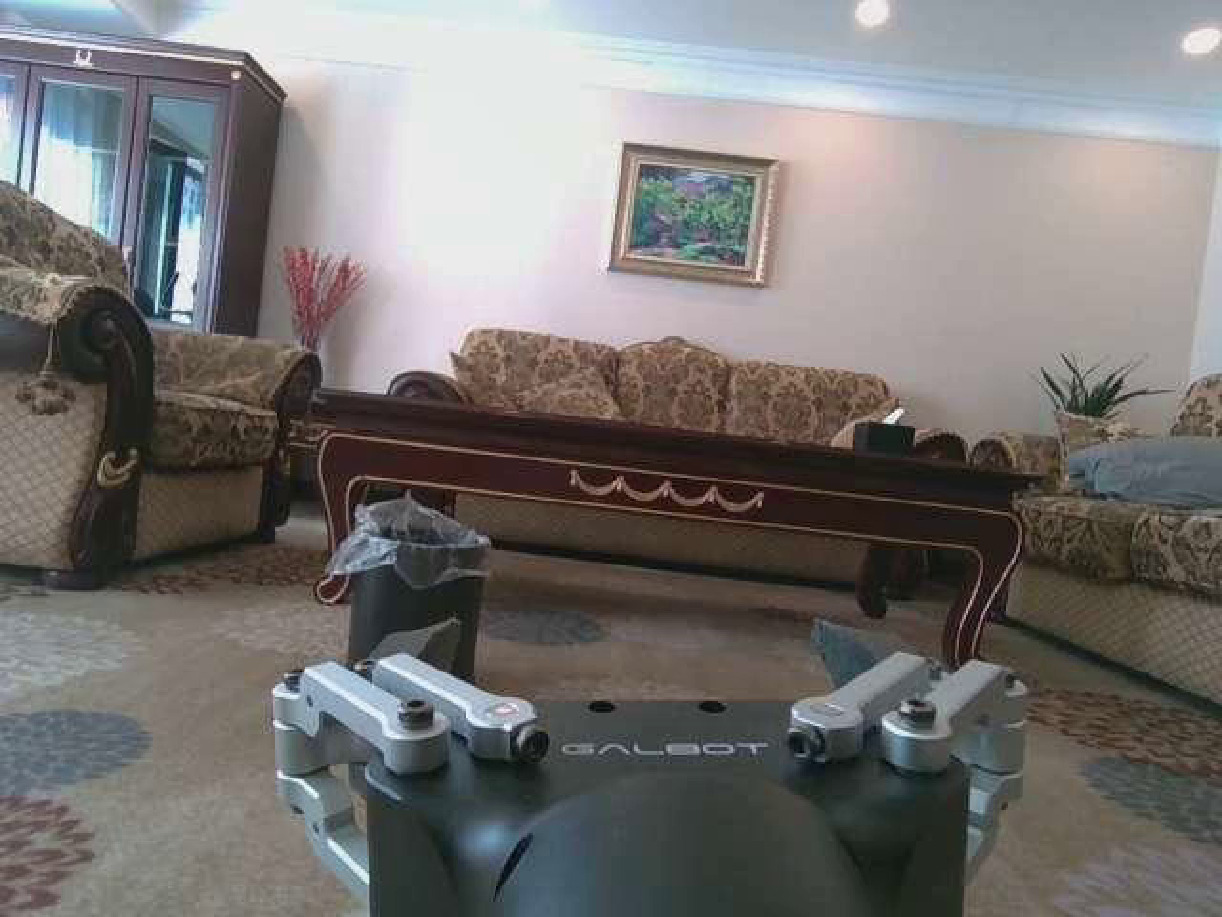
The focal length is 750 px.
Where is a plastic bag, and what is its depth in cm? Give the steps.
Pixel: (430, 549)
Edges: (352, 533), (485, 554)
Size in the image = √((485 - 352)² + (554 - 533)²) = 135 px
Real size ≈ 22.0 cm
Depth = focal length × real size / size in the image = 750 × 22.0 / 135 = 122.2 cm
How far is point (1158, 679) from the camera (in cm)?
182.7
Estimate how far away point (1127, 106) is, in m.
3.762
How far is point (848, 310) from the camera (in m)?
3.822
